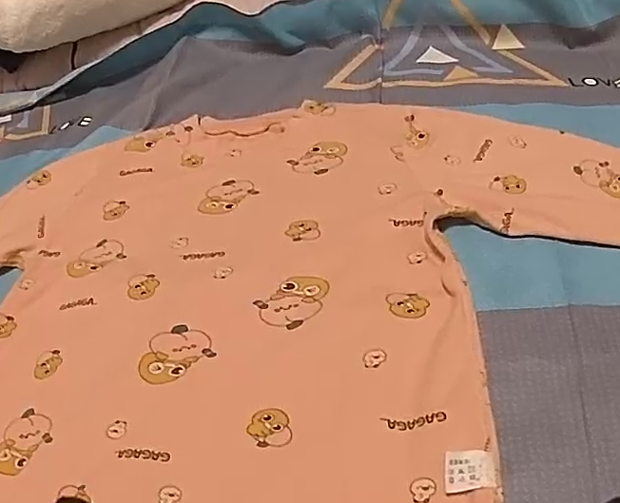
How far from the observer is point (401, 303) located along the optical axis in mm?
343

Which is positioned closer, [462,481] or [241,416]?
[462,481]

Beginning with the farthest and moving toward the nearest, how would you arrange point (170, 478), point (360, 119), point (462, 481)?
1. point (360, 119)
2. point (170, 478)
3. point (462, 481)

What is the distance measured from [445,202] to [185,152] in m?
0.246

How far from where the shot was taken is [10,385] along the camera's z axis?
351mm

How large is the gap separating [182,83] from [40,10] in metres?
0.229

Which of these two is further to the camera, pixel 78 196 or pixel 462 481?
pixel 78 196

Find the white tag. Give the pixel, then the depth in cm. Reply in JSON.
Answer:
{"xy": [467, 470], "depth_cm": 25.5}

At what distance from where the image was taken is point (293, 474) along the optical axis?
0.894ft

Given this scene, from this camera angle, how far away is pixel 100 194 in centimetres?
49.7

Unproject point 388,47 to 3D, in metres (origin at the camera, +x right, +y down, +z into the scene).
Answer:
(0.082, -0.227, 0.611)

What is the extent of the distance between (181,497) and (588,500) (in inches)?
7.94

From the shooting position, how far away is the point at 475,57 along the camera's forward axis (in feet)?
1.915

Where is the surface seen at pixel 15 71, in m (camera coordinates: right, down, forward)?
(-0.422, -0.270, 0.736)

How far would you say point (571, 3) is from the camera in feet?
1.793

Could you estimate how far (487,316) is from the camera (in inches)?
12.96

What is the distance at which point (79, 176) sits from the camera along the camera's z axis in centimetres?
52.6

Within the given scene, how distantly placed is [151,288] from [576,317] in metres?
0.278
